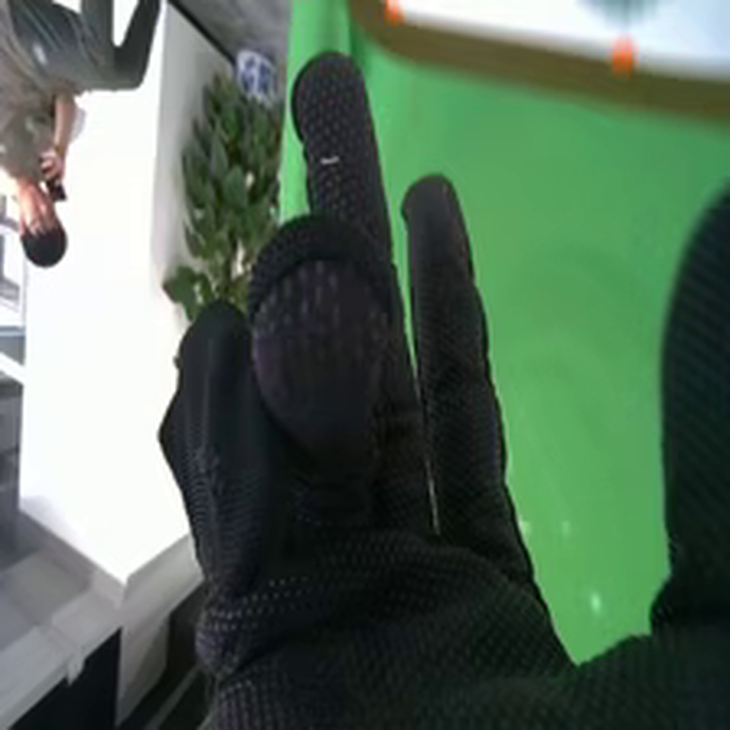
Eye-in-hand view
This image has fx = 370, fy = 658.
pixel (63, 298) depth value = 2.59 metres.
distance pixel (76, 265) to pixel (128, 34) = 1.23 metres.
pixel (76, 265) camera depth = 2.57 metres.
